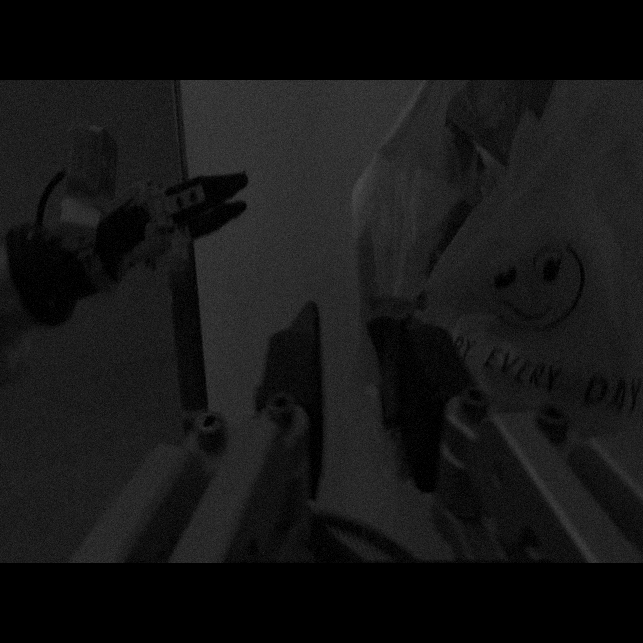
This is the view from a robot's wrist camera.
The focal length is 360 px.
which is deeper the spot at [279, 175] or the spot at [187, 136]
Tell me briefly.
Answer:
The spot at [187, 136] is farther.
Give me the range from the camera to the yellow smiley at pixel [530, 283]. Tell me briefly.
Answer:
About 29.3cm.
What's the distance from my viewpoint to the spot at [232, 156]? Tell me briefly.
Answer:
73.6cm, roughly.
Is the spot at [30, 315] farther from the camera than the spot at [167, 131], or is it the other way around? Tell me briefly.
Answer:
The spot at [167, 131].
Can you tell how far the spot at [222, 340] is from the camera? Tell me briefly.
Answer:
Maybe 86.8cm.
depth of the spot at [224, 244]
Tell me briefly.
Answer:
Roughly 80.9cm from the viewpoint.
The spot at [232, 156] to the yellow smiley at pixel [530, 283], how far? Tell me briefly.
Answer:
Best guess: 61.4cm.
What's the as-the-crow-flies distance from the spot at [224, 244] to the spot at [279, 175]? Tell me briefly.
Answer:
I get 24.7cm.
